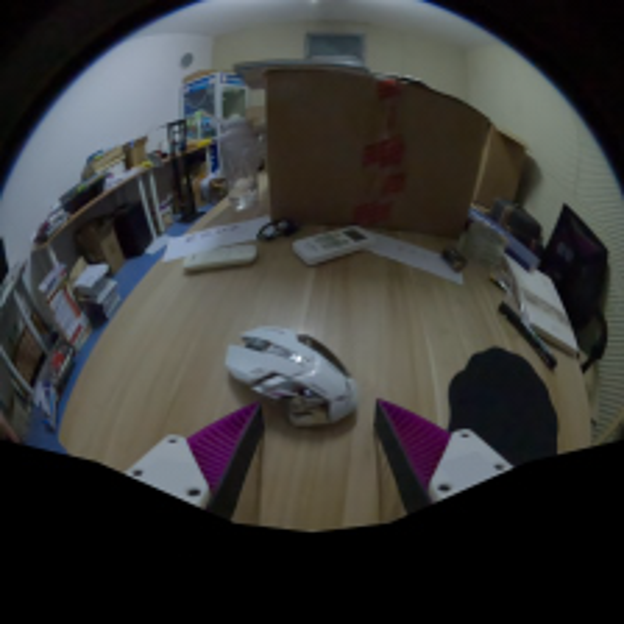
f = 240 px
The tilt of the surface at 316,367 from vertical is 80 deg.
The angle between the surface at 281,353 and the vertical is 79 deg.
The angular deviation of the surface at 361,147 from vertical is 1 deg.
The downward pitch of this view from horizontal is 45 deg.
